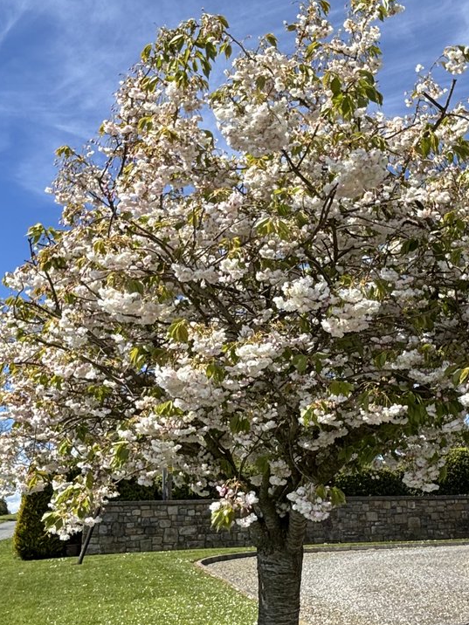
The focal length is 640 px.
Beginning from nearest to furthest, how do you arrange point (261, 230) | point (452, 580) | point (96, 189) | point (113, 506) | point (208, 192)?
point (261, 230), point (208, 192), point (96, 189), point (452, 580), point (113, 506)

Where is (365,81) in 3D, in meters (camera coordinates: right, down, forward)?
(0.91, -1.60, 4.40)

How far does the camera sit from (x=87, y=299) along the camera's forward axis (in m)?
5.93

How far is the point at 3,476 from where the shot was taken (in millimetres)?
7018

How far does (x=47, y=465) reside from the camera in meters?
7.03

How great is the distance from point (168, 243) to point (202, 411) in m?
1.37

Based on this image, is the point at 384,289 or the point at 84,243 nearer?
the point at 384,289

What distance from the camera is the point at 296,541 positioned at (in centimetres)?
626

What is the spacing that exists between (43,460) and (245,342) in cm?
365

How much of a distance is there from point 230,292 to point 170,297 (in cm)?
84

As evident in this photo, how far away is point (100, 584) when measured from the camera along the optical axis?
14.5m

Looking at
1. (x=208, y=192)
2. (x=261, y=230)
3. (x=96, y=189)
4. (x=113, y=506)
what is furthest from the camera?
(x=113, y=506)

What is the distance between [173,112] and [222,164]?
2.11 feet

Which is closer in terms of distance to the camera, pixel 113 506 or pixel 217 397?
pixel 217 397

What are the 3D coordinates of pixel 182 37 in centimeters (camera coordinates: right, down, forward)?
(-44, -234, 547)

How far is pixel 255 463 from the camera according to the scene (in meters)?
5.20

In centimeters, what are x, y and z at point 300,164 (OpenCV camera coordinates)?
(49, -109, 469)

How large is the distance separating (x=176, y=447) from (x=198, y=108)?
114 inches

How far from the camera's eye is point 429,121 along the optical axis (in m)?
5.38

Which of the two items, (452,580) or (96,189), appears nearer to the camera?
(96,189)

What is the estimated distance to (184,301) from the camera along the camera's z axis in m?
5.89

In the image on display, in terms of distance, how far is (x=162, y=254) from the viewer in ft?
17.4

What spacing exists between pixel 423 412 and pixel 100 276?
2.81 meters
